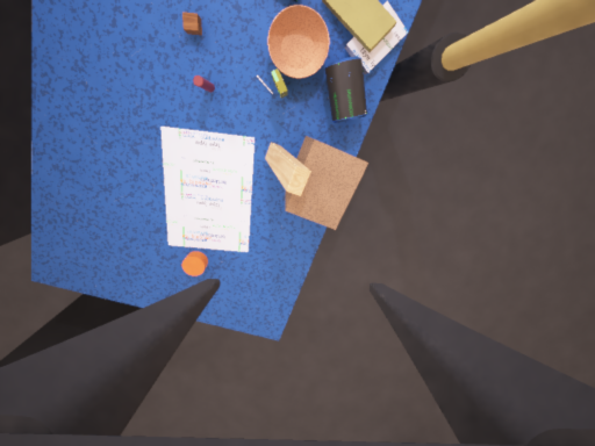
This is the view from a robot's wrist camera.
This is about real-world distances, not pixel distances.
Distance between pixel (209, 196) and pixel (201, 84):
255 millimeters
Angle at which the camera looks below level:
69 degrees
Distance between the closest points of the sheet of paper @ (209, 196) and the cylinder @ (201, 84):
83 millimeters
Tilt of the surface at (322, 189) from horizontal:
0 degrees
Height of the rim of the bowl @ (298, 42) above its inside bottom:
45 millimeters
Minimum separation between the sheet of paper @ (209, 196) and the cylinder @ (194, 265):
11 millimeters
